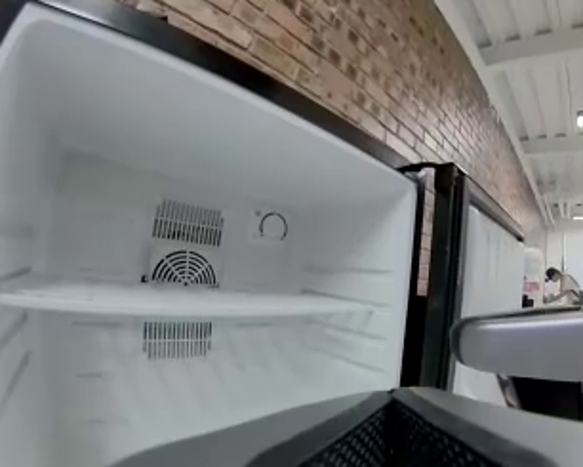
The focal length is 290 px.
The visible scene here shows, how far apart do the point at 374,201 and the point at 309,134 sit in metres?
0.15

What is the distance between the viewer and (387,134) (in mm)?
881

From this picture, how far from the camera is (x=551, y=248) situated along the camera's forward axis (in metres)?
2.98

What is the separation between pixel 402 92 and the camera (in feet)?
3.05

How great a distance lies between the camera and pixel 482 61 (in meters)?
1.47

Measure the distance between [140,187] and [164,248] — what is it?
78 mm

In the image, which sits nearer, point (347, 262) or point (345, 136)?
point (345, 136)

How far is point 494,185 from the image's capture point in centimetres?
168.2

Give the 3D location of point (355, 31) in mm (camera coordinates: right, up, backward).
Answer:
(157, 620, -767)

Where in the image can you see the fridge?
(61, 399)

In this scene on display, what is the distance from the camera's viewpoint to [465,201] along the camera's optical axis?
0.29 metres

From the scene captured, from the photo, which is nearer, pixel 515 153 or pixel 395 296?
pixel 395 296

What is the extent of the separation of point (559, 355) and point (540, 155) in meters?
3.78

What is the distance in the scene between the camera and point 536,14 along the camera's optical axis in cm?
115.1

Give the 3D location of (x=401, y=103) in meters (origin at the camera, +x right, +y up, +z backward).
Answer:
(0.366, 0.472, -0.922)

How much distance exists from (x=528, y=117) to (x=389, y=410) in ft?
11.16

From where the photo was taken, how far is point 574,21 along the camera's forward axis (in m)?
1.02

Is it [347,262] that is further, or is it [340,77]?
[340,77]
